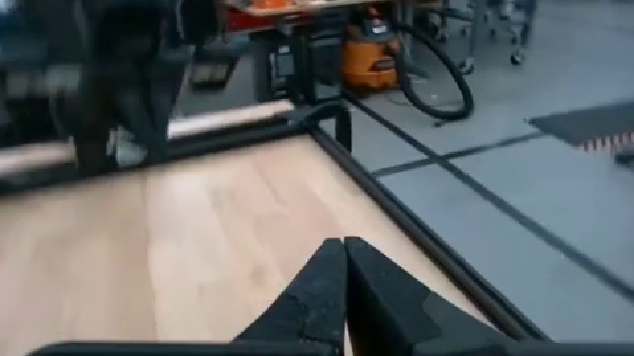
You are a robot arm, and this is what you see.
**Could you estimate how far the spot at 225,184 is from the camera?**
Around 0.642m.

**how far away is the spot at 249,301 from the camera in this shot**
Looks like 0.438m.

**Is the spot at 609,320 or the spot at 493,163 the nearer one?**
It's the spot at 609,320.

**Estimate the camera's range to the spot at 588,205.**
Approximately 1.928m.

